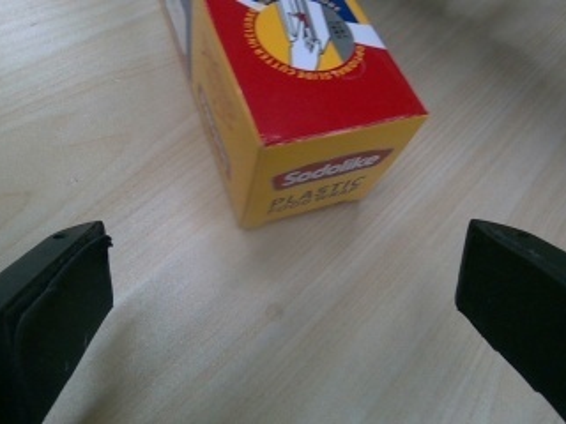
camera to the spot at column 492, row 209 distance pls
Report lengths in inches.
7.1 inches.

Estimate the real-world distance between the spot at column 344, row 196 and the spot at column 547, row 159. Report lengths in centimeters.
12.6 centimeters.

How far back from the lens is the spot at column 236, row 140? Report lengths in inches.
4.6 inches.

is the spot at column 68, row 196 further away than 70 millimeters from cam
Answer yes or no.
Yes.

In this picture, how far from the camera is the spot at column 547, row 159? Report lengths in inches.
8.1 inches.

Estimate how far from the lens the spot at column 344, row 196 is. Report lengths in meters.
0.147 meters.

